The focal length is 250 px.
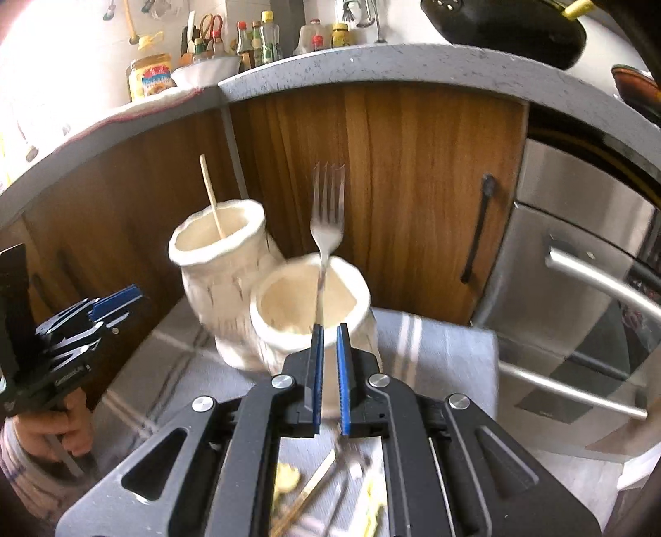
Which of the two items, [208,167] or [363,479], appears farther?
[208,167]

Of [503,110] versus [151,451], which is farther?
[503,110]

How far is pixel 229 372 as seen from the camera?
0.26 m

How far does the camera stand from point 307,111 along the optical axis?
312 mm

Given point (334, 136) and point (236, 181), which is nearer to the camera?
point (334, 136)

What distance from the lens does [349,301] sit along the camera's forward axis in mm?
184

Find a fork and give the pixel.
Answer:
(328,223)

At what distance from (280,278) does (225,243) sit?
0.166ft

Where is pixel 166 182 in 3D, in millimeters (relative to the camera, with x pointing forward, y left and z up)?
(354, 276, 152)

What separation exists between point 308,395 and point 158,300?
45.6cm

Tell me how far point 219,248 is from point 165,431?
0.13 metres

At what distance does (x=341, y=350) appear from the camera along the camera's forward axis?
0.10 metres

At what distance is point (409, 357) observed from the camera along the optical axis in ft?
0.82

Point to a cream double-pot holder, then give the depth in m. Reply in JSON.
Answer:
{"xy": [231, 289], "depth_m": 0.175}

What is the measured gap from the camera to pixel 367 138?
292mm

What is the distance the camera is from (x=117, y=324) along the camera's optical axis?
13.6 cm

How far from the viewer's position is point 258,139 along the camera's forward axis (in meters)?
0.40

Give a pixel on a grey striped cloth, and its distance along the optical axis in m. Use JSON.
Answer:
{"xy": [446, 343], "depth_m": 0.257}

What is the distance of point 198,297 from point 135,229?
0.28 m

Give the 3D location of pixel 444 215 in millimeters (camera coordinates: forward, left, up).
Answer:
(294, -149, 71)
